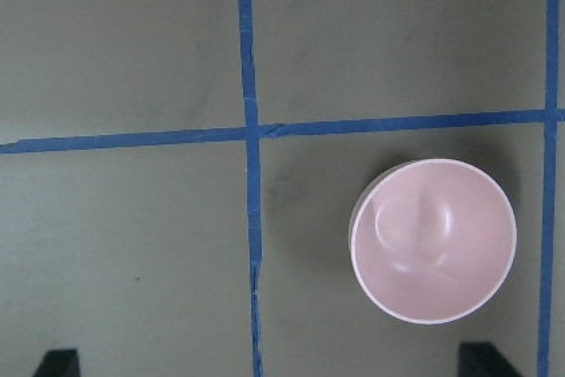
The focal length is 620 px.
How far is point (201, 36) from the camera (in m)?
0.454
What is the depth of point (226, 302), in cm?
48.5
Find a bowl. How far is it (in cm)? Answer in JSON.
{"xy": [432, 222], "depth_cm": 47.9}
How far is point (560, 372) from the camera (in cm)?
51.5
